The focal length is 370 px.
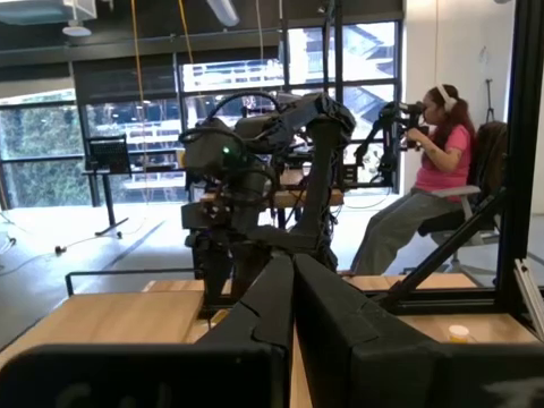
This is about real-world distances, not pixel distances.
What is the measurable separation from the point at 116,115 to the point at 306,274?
470.5 centimetres

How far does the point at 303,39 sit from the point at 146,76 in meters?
1.86

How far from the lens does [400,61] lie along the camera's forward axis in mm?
4212

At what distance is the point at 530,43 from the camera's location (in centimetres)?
60.8

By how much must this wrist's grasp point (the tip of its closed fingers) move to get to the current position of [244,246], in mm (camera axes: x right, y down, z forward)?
(-42, 34, 360)

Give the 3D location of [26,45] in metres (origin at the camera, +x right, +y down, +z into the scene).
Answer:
(-2.883, -1.856, 4.156)

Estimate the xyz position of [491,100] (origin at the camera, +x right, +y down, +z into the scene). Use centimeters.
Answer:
(234.0, -110.9, 400.7)

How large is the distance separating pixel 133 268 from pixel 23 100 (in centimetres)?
281.7

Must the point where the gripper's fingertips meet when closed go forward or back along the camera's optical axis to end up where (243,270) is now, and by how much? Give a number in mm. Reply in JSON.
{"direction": "forward", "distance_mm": 368}

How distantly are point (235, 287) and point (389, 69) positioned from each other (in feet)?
14.26

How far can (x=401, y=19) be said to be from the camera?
418.9 cm

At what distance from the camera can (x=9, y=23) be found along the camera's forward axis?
383.6 centimetres

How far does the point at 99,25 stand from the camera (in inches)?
163.16

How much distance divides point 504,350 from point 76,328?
0.49 m

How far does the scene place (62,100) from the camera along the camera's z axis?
13.976 feet

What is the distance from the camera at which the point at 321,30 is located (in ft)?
13.68

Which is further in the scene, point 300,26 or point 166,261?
point 300,26

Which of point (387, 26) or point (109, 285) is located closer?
point (109, 285)

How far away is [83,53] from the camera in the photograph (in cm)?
417.3

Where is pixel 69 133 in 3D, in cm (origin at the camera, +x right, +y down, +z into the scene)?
(-245.3, -85.7, 432.1)

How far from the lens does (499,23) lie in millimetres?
3897

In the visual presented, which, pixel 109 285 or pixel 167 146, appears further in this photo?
pixel 167 146

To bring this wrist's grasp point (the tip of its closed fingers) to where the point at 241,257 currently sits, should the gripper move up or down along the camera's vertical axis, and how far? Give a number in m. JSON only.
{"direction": "down", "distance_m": 0.050}

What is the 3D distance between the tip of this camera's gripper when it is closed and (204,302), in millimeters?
429

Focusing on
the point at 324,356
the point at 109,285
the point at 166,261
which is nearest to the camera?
the point at 324,356

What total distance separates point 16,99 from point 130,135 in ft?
4.76

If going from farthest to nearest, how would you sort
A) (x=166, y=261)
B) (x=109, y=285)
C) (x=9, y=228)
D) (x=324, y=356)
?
1. (x=9, y=228)
2. (x=166, y=261)
3. (x=109, y=285)
4. (x=324, y=356)
